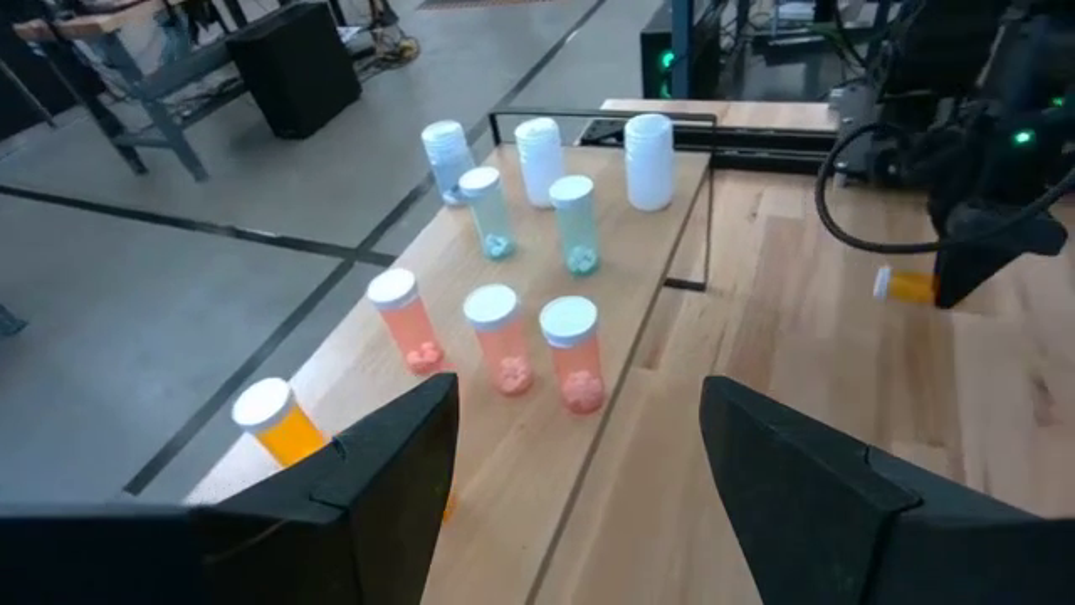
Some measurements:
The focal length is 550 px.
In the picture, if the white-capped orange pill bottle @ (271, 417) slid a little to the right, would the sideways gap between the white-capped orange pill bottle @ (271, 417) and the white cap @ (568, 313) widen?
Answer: No
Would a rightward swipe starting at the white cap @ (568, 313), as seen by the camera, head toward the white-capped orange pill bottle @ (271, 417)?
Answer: No
